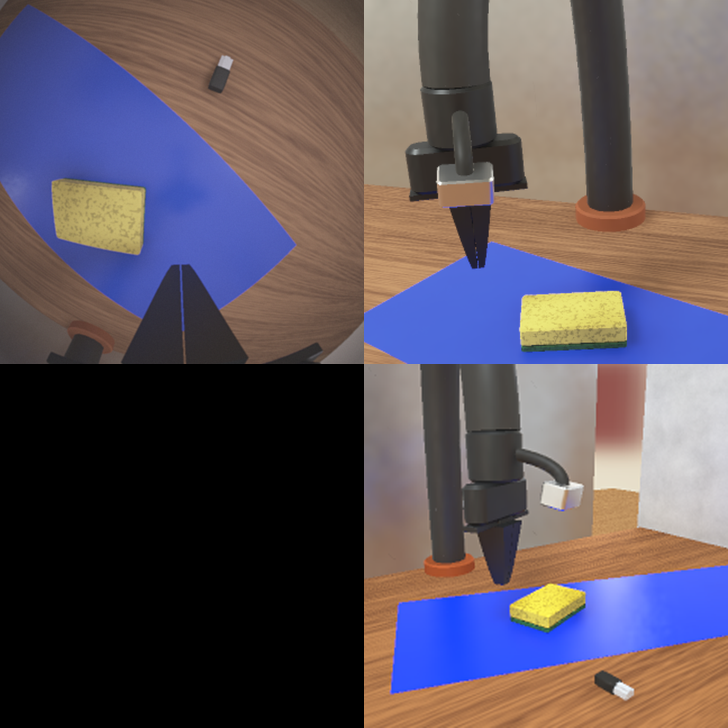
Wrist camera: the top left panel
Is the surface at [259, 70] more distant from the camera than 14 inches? No.
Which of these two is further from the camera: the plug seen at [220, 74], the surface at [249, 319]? surface at [249, 319]
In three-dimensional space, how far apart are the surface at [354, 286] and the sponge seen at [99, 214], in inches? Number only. 19.8
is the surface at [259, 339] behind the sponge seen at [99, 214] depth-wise Yes.
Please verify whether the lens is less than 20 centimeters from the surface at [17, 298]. No.
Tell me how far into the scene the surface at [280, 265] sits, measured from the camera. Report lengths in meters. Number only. 0.188
